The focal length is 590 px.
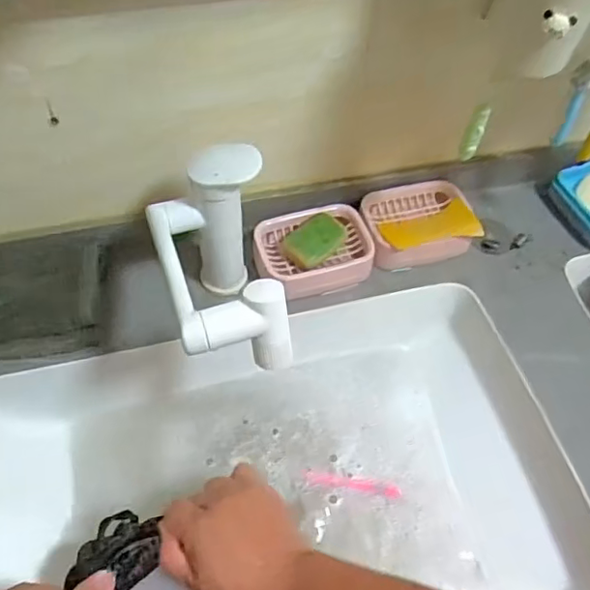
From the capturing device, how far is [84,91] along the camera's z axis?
510 mm

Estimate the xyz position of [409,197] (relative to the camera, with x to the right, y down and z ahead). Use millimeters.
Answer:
(138, -117, 706)

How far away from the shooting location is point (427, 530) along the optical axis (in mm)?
595

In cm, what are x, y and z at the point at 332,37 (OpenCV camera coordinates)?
(3.5, -24.0, 54.5)

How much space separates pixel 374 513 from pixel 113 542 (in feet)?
0.83

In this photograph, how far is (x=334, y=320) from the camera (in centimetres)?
67.5

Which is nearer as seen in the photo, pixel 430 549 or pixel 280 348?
pixel 280 348

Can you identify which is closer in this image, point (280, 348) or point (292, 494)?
point (280, 348)

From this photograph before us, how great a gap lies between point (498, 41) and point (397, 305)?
31.0cm

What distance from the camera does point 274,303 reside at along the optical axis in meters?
0.43

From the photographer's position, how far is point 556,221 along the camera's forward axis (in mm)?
716

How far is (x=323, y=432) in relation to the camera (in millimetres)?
639

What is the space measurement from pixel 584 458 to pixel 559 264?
221mm

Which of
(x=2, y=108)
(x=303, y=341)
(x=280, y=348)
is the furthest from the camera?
(x=303, y=341)

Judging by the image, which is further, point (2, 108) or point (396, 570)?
point (396, 570)

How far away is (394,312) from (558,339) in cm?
17.8

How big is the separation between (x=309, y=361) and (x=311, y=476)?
12.8 cm

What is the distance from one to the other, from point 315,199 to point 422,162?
0.13 metres

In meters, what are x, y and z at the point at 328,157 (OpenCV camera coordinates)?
(0.037, -0.154, 0.656)

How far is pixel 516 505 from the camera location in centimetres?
59.3

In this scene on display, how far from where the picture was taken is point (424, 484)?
2.048 feet

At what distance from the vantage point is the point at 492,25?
451 mm

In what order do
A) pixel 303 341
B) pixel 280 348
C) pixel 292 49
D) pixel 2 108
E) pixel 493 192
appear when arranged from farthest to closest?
pixel 493 192, pixel 303 341, pixel 292 49, pixel 2 108, pixel 280 348
